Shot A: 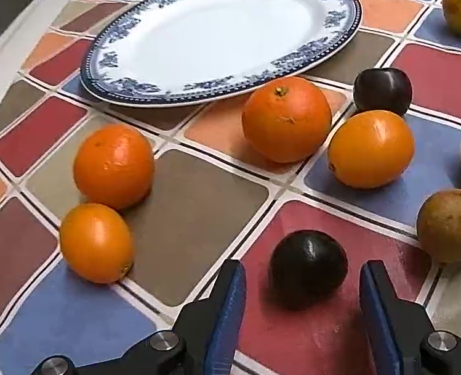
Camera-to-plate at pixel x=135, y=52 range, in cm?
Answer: 28.0 cm from the camera.
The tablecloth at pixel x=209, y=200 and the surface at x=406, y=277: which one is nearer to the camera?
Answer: It looks like the surface at x=406, y=277 is nearer.
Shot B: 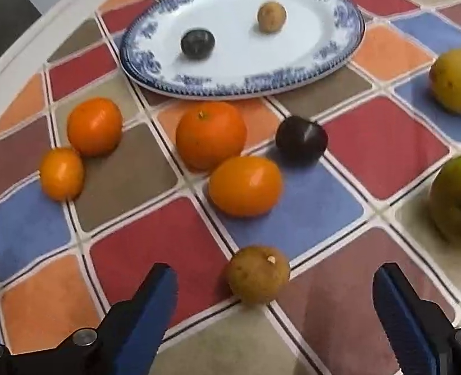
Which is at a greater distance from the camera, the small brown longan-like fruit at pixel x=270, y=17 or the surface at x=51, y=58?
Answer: The surface at x=51, y=58 is deeper.
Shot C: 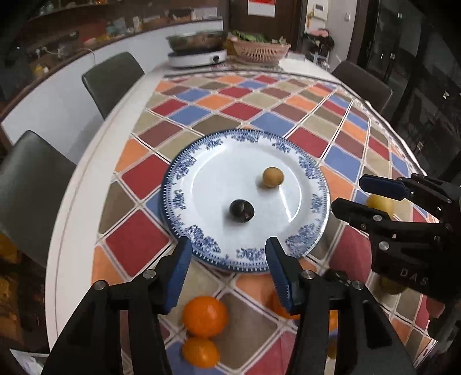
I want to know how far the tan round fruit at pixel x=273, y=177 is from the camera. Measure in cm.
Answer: Its depth is about 21.0 cm.
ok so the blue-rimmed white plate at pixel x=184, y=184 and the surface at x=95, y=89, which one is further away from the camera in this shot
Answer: the surface at x=95, y=89
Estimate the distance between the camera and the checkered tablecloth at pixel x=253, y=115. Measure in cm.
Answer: About 33.0 cm.
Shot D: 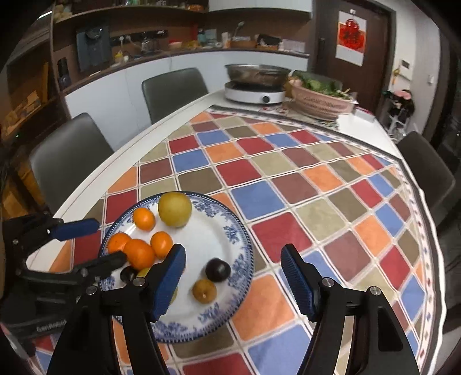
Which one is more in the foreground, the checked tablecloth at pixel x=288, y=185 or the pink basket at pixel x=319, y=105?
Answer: The checked tablecloth, I think.
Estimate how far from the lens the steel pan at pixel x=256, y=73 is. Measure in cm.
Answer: I'd estimate 49.0 cm.
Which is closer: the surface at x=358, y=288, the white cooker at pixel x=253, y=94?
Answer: The surface at x=358, y=288 is nearer the lens.
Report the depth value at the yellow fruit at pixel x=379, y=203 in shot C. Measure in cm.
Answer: The yellow fruit at pixel x=379, y=203 in shot C sits about 17.0 cm away.
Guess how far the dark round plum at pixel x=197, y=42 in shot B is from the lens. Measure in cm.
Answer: 25.6 cm or so.
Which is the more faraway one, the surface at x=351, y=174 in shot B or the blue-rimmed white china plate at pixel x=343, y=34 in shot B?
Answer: The blue-rimmed white china plate at pixel x=343, y=34 in shot B lies farther out.
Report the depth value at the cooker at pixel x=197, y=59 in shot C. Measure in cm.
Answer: Approximately 50.5 cm.
